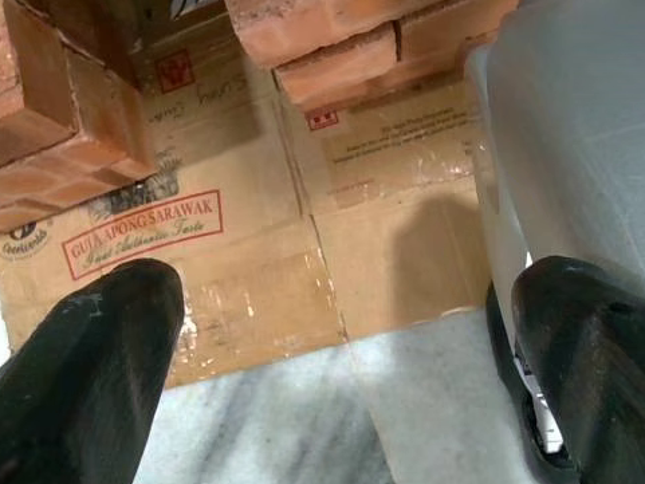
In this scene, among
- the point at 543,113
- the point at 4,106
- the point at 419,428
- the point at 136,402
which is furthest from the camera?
the point at 419,428

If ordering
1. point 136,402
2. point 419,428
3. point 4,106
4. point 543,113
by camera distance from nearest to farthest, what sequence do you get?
1. point 136,402
2. point 543,113
3. point 4,106
4. point 419,428

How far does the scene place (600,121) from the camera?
0.110 meters

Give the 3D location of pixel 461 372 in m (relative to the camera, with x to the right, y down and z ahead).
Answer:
(0.129, 0.122, 0.507)

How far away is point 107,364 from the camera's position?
0.216 ft

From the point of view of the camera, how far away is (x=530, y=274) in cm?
9.1

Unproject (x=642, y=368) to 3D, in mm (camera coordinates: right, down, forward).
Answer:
(37, 15, 63)

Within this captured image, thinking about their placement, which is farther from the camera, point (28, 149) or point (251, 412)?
point (251, 412)

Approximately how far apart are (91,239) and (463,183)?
1.264ft

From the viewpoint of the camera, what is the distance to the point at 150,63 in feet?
1.931

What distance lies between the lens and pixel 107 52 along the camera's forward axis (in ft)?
1.768

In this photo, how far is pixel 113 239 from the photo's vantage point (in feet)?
1.881

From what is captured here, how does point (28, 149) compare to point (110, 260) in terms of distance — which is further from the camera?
point (110, 260)

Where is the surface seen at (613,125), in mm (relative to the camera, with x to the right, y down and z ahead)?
(57, -23, 108)

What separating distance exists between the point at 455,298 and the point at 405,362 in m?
0.077

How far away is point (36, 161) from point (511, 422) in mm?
474

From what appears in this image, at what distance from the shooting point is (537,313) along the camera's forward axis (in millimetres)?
87

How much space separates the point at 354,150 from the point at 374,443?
28.2 cm

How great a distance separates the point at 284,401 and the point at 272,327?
7.3 cm

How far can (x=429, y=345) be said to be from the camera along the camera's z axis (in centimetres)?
51.5

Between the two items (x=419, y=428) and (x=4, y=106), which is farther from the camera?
(x=419, y=428)

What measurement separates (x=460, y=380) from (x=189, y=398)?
0.270 metres

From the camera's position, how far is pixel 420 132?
0.524m
